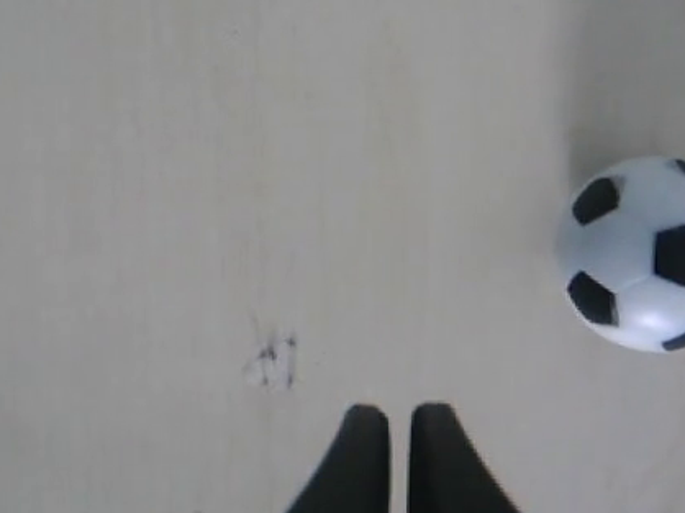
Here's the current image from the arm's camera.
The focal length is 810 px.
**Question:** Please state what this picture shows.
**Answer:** The picture shows a black and white ball with a football pattern on a pale surface, with two dark gripper fingers at the bottom edge.

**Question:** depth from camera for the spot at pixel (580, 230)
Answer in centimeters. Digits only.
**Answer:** 13.8

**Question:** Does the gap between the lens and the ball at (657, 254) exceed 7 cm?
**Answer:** yes

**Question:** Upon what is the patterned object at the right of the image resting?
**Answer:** The ball is resting on a pale, light grey surface.

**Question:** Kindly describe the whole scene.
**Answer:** A pale, mostly bare surface fills the view, with a small dark scuff left of centre near the lower part. A white ball with black patches lies at the right, partly cut off by the edge of the image. Two dark gripper fingers extend into view from the bottom.

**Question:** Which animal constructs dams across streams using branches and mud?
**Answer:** The beaver constructs dams across streams using branches and mud.

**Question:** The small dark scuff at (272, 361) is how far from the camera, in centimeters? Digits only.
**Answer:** 17.1

